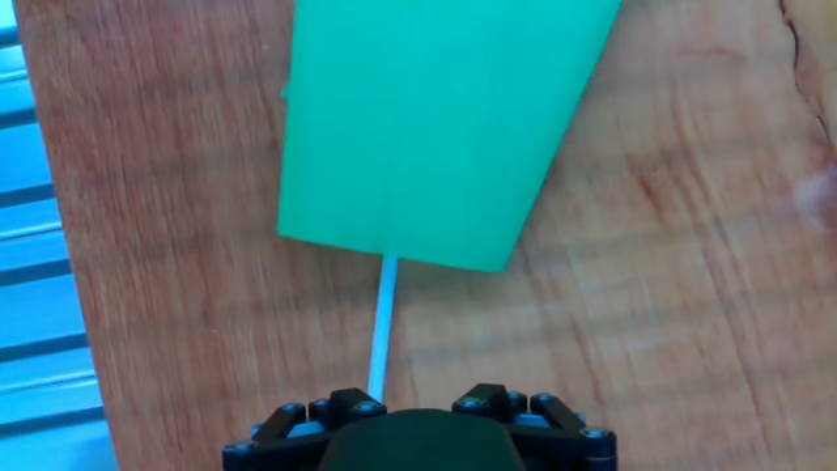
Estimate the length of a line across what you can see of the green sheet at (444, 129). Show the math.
Actual span ≈ 13.1 cm
Edges: (286, 120), (562, 136)
Apparent span = √((562 - 286)² + (136 - 120)²) = 276 px
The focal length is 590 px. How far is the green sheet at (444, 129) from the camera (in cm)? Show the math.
Distance from the camera = focal length · actual span / apparent span = 590 · 13.1 / 276 = 28.0 cm
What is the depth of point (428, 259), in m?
0.282
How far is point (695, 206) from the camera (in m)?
0.303
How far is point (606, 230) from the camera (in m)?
0.305
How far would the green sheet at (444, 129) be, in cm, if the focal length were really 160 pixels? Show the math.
Distance from the camera = focal length · actual span / apparent span = 160 · 13.1 / 276 = 7.6 cm
